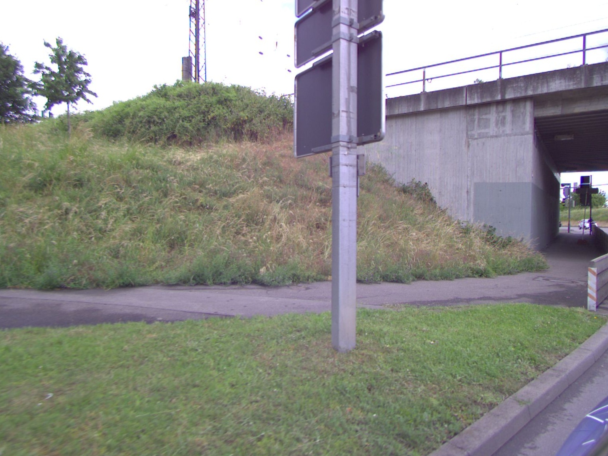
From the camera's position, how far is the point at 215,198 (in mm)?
10287

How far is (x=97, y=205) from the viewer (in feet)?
29.1

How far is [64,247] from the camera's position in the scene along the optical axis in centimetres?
674

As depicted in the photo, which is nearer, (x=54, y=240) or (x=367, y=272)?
(x=54, y=240)

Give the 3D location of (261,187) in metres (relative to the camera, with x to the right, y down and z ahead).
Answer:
(-1.11, -1.01, 10.14)

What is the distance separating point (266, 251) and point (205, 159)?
19.0ft

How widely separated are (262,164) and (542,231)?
12.0m

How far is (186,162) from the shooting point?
40.2 ft

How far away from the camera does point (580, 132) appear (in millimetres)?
17689

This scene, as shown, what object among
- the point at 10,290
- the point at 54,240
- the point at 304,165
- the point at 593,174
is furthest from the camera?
the point at 593,174

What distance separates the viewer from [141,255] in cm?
737

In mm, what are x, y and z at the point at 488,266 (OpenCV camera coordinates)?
(4392, 883, 9754)

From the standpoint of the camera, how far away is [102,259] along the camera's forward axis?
7055 mm

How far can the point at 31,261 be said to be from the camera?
618 cm

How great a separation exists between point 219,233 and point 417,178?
32.1 ft

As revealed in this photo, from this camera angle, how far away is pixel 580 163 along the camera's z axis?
96.5 feet

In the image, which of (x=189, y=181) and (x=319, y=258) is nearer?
(x=319, y=258)

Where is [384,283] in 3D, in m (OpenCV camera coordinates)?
(1.58, 1.04, 7.89)

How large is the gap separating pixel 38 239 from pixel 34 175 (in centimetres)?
199

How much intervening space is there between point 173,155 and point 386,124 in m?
9.88

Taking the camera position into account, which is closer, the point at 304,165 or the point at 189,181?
the point at 189,181

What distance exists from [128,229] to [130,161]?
308cm

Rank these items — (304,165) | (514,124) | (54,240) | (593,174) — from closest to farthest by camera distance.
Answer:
1. (54,240)
2. (304,165)
3. (514,124)
4. (593,174)
